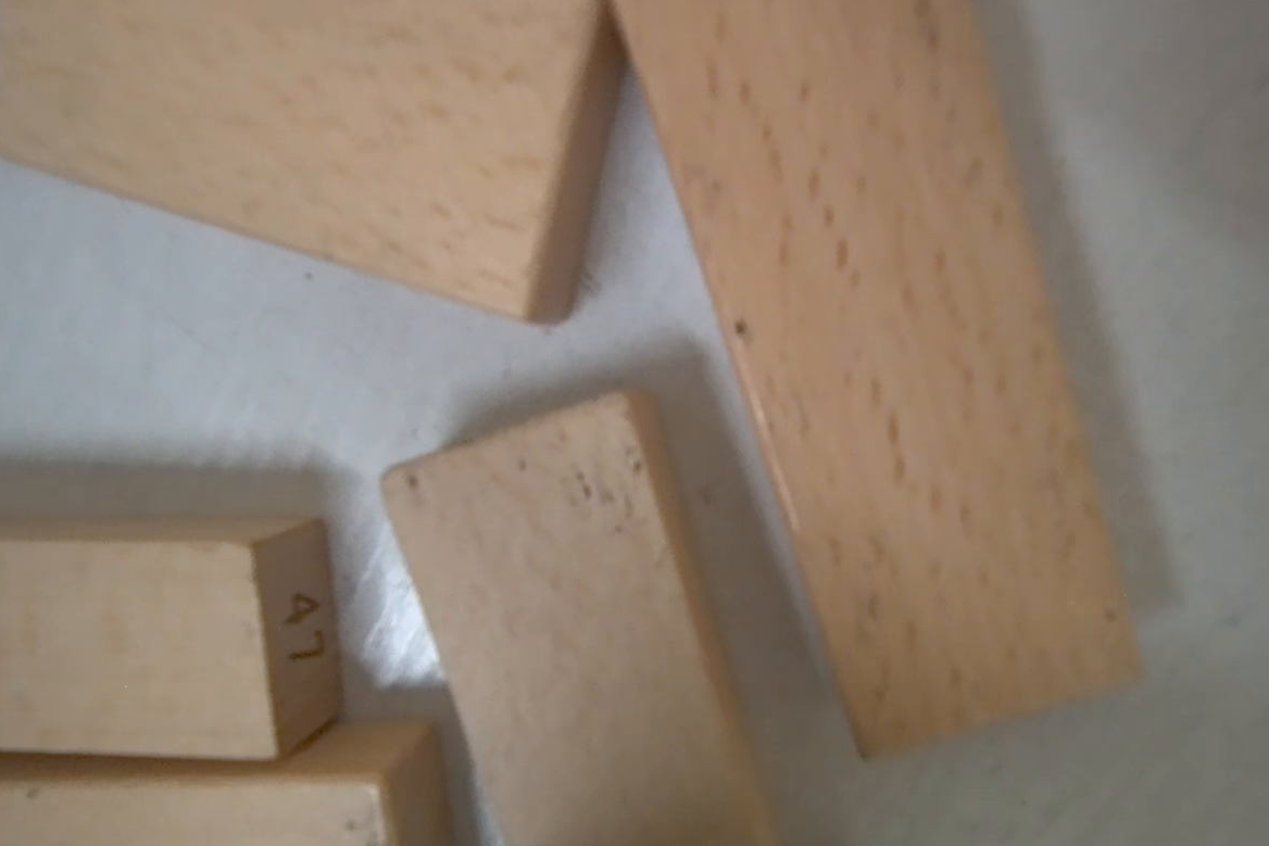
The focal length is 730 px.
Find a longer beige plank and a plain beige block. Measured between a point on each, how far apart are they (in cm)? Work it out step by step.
Longer beige plank: pixel (858, 313), depth ≈ 7.5 cm
Plain beige block: pixel (599, 674), depth ≈ 8.2 cm
Offset across the image ≈ 4.5 cm
Depth offset = 8.2 - 7.5 = 0.7 cm
Straight-line distance = √(offset across the image² + depth offset²) = √(4.5² + 0.7²) = 4.6 cm
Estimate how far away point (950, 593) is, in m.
0.080
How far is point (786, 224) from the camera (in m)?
0.073
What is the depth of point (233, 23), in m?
0.072
